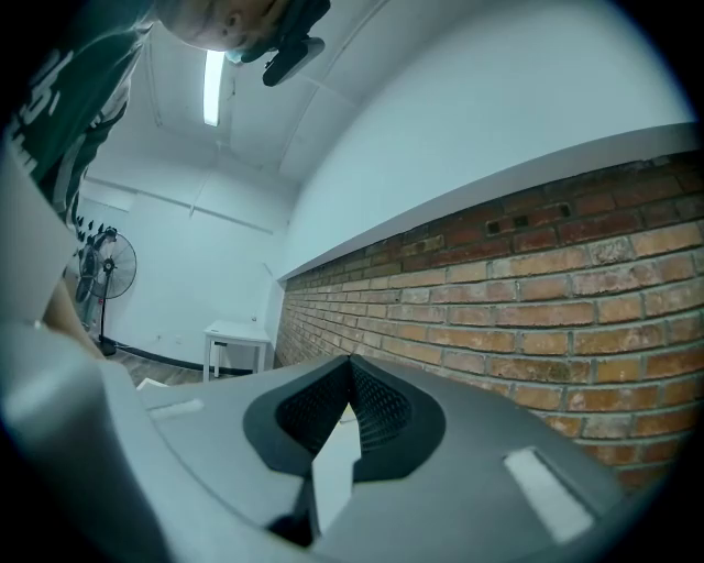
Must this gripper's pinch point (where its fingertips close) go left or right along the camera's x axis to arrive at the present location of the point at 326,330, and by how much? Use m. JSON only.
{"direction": "left", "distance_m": 0.148}

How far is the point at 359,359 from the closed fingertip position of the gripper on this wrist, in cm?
1.3

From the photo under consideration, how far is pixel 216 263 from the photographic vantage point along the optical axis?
1857 mm

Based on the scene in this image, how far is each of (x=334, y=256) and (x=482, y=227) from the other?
0.739 metres

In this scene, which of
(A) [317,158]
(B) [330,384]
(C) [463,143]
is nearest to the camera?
(B) [330,384]

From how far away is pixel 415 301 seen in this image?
527 millimetres

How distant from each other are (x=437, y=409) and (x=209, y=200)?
116.89 inches

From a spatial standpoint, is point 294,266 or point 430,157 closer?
point 430,157

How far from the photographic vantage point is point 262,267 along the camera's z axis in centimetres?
219.1

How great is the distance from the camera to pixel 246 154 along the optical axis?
202.8cm

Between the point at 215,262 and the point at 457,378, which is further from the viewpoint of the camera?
the point at 215,262

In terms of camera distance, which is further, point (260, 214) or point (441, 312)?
point (260, 214)

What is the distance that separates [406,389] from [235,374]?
8.714 feet

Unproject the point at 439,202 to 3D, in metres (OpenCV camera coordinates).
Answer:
(0.238, -0.201, 0.397)

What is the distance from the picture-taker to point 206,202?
180.7cm

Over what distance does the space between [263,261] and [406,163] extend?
2.250 metres

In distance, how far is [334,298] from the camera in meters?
0.981

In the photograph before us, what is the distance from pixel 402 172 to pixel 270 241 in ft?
7.414

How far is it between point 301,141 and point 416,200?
2235 mm

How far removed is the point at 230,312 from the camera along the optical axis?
188.6 cm

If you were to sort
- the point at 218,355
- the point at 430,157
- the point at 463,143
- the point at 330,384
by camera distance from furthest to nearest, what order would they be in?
the point at 218,355
the point at 430,157
the point at 463,143
the point at 330,384

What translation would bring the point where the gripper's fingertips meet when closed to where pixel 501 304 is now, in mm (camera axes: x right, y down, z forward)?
(363, 11, 207)

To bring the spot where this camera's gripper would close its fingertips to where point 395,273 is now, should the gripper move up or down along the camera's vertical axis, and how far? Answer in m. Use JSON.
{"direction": "up", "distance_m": 0.068}

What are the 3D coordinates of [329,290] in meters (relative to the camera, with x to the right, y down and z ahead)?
(-0.143, 0.089, 1.066)

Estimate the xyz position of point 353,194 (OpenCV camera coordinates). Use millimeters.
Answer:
(11, -421, 789)

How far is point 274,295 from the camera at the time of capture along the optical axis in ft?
7.020

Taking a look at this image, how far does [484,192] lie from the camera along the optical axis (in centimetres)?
31.6
